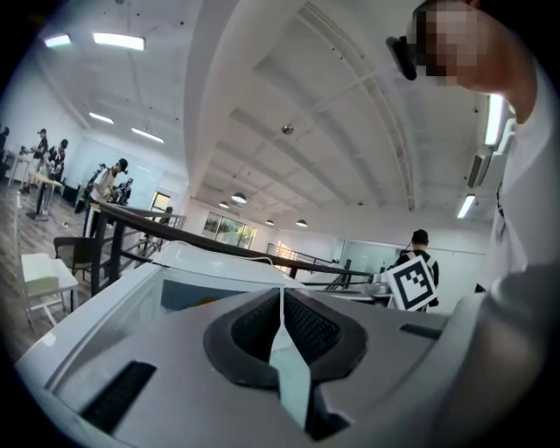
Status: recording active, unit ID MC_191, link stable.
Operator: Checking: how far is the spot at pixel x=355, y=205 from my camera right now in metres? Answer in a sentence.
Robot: The camera is separated from the spot at pixel x=355, y=205 by 5.41 m.
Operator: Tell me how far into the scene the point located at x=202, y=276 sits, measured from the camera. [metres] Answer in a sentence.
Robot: The point located at x=202, y=276 has a depth from the camera of 0.27 m.
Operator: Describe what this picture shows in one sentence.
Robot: A wide-angle view past a black gripper over a grey surface shows a bright white room with ceiling lights, a person close by on the right, and other people in the background.
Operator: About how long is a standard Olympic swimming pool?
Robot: 50 metres
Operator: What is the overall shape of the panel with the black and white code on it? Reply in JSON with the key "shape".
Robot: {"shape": "square"}
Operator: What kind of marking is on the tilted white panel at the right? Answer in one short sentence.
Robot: It has a black and white blocky pattern, like a square marker code.
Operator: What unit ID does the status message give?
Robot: MC_191
